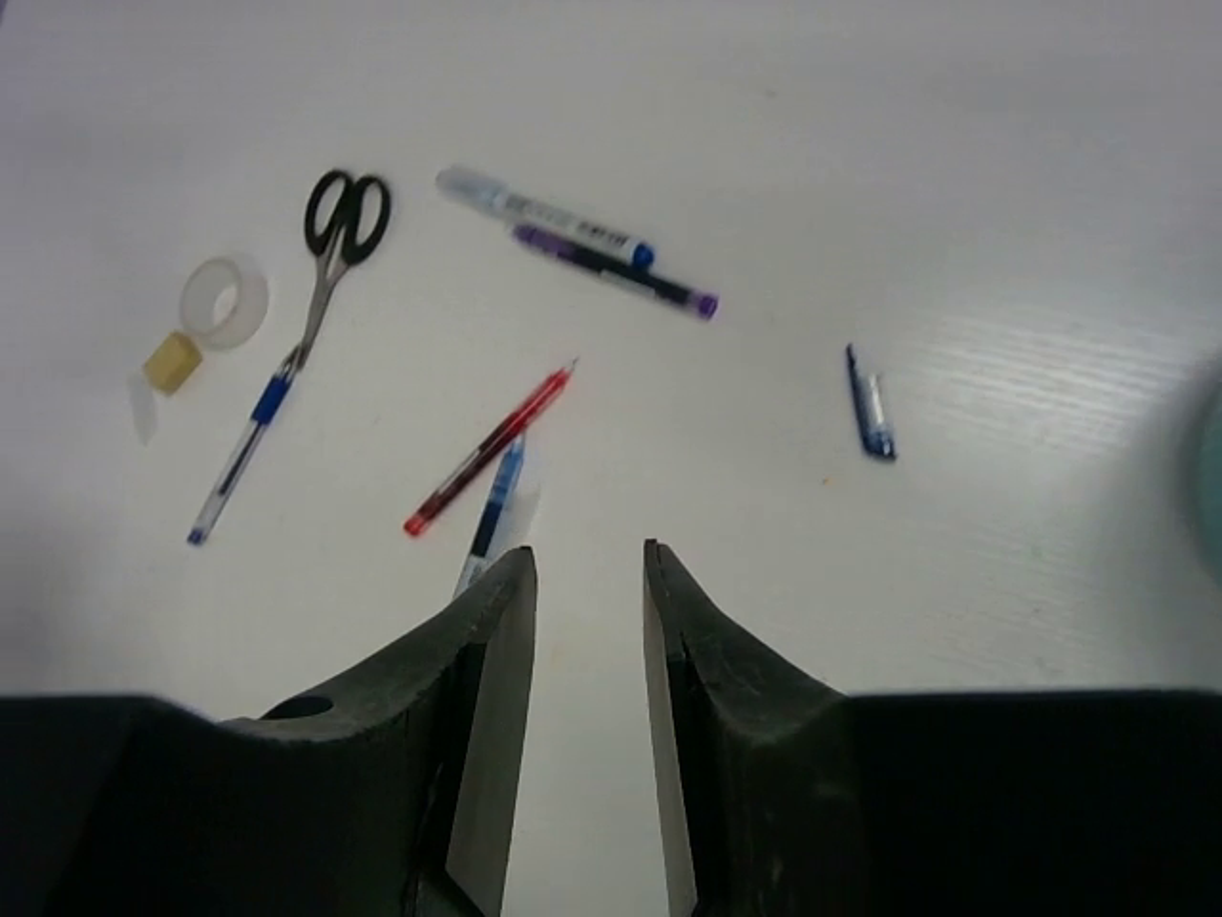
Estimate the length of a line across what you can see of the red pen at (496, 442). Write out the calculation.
Real span ~ 12.0 cm
Edge pixels: (407, 532), (576, 363)
Span in the image = sqrt((576 - 407)**2 + (532 - 363)**2) = 239 px
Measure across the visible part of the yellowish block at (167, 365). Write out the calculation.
Real span ~ 3.7 cm
Edge pixels: (150, 383), (192, 342)
Span in the image = sqrt((192 - 150)**2 + (383 - 342)**2) = 59 px
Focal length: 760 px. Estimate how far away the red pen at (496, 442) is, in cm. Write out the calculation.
Depth = focal length * real span / span in the image = 760 * 12.0 / 239 = 38.2 cm
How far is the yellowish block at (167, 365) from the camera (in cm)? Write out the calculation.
Depth = focal length * real span / span in the image = 760 * 3.7 / 59 = 47.7 cm
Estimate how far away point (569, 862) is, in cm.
33.4
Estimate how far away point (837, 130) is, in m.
0.326
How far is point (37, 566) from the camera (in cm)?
49.8
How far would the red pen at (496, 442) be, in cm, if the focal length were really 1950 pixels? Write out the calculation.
Depth = focal length * real span / span in the image = 1950 * 12.0 / 239 = 97.9 cm
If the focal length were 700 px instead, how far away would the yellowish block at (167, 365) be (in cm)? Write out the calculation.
Depth = focal length * real span / span in the image = 700 * 3.7 / 59 = 43.9 cm
